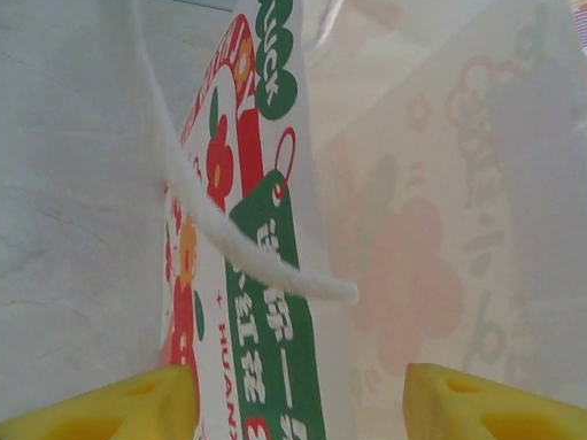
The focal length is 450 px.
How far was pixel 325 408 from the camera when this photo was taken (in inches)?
3.92

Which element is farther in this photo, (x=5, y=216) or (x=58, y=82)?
(x=58, y=82)

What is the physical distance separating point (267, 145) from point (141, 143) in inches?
10.56

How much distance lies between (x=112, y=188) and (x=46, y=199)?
0.151 ft

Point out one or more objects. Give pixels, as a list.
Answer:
- cord handle (199, 192)

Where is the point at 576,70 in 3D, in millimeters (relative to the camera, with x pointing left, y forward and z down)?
(-113, 178, -60)

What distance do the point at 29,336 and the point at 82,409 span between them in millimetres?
275

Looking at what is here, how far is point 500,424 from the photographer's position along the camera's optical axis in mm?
71

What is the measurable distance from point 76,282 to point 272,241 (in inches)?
9.95

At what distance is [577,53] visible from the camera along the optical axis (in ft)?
0.583

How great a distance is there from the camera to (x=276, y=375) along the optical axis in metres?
0.121

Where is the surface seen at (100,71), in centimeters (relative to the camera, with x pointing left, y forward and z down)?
(15.9, 37.1, -12.3)

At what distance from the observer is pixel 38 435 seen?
65mm

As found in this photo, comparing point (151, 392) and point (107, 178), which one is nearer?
point (151, 392)

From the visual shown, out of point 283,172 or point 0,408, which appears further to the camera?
point 0,408

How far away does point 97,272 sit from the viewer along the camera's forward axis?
32.9 cm

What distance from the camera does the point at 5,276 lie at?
30.5cm

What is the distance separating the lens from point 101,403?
7.3 centimetres
